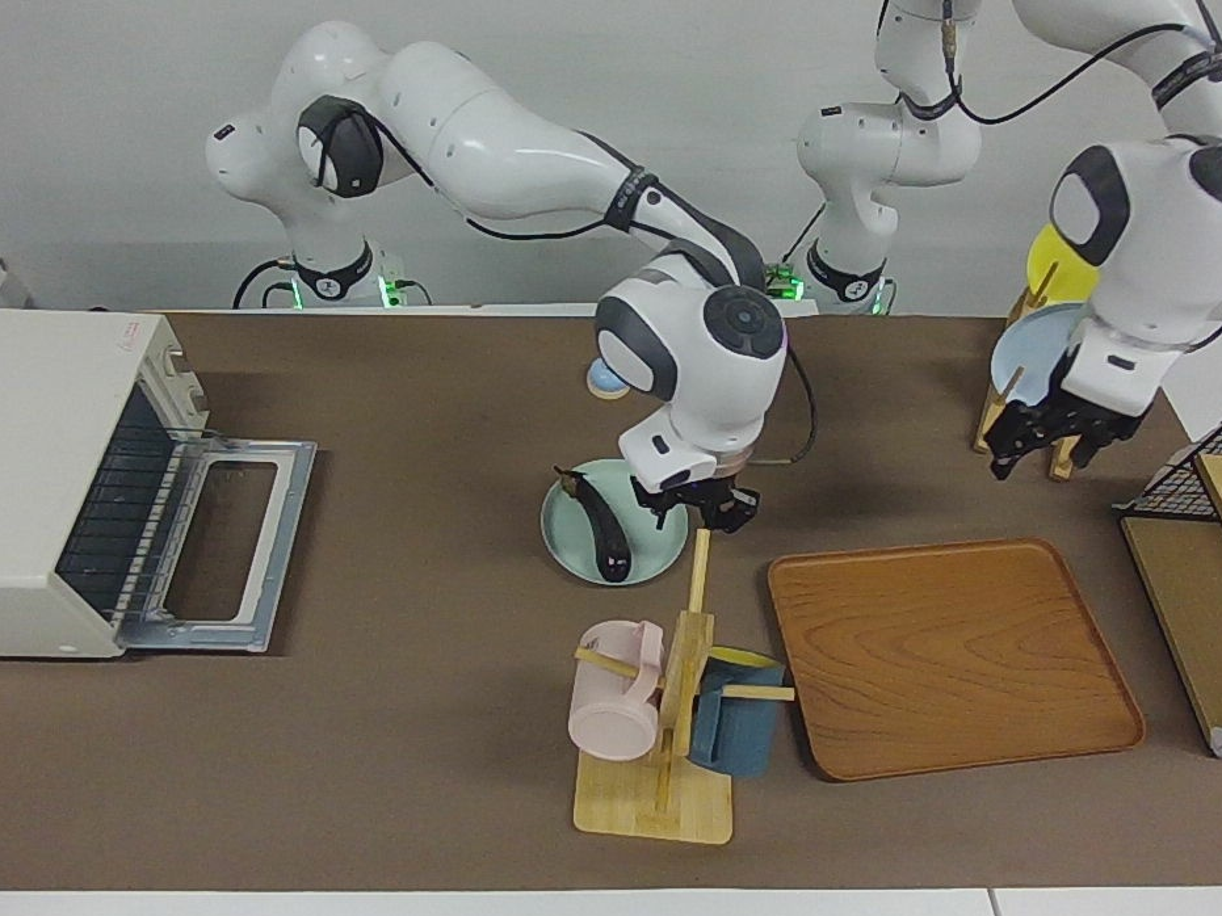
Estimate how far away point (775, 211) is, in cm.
184.3
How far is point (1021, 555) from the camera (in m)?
1.007
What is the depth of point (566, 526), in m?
1.023
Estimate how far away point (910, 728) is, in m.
0.877
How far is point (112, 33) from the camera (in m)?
1.465
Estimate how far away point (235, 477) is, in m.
1.061
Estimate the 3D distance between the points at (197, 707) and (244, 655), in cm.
7.1
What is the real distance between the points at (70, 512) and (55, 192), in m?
1.300
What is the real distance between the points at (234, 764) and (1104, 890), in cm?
88.7
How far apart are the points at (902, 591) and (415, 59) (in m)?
0.784
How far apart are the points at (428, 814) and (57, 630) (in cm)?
41.9
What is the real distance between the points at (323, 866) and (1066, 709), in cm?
80.6
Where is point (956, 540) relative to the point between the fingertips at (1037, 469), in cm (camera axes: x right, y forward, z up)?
-0.8, 16.9, -8.9
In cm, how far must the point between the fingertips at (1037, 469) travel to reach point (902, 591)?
21.3
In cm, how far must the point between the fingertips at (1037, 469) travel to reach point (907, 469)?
23.9
